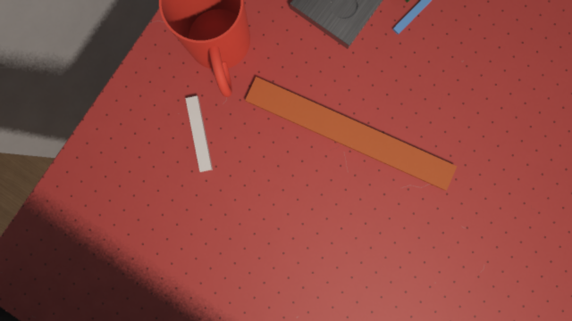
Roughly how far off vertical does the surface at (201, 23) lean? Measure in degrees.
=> 90°
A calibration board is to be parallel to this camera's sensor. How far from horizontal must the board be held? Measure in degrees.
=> 3°
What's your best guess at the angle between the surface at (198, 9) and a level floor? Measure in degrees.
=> 88°
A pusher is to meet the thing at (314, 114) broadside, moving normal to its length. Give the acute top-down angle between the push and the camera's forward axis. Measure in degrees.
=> 24°
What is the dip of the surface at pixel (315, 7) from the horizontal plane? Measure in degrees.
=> 0°
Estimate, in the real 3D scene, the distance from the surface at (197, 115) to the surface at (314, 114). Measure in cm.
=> 13.1 cm
